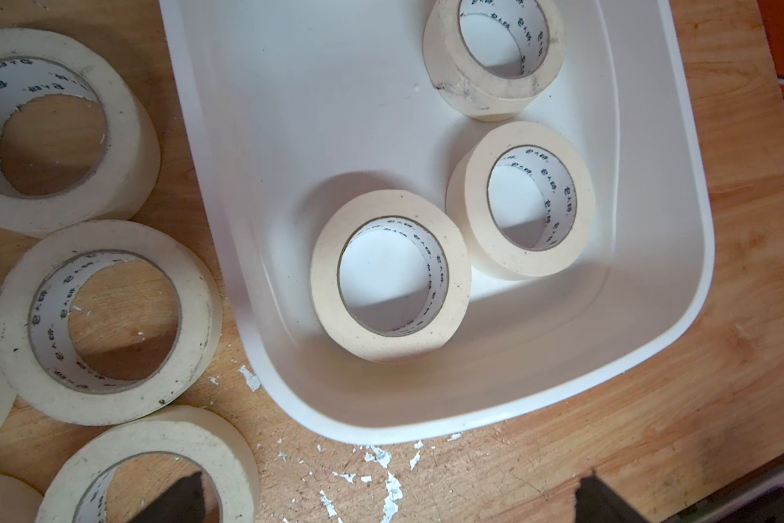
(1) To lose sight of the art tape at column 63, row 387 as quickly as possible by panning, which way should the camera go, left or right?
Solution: right
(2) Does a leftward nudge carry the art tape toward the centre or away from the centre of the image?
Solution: away from the centre
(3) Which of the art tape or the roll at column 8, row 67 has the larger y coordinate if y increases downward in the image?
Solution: the art tape
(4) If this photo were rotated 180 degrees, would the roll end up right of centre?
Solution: yes
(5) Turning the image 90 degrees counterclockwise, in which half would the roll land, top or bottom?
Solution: bottom
